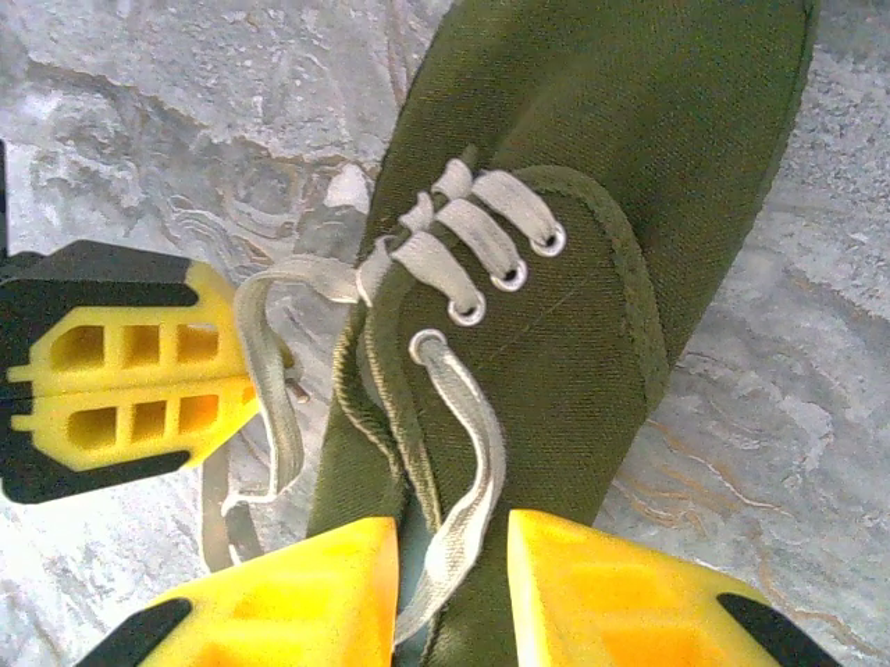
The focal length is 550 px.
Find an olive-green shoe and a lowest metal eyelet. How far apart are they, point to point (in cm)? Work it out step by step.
Olive-green shoe: pixel (622, 125), depth ≈ 11.9 cm
Lowest metal eyelet: pixel (554, 243), depth ≈ 11.8 cm
Gap in the image plane ≈ 3.0 cm
Depth gap = 11.9 - 11.8 = 0.1 cm
Total distance = sqrt(gap in the image plane^2 + depth gap^2) = sqrt(3.0^2 + 0.1^2) = 3.0 cm
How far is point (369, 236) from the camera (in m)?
0.159
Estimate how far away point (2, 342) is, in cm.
10.8
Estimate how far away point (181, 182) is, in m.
0.249
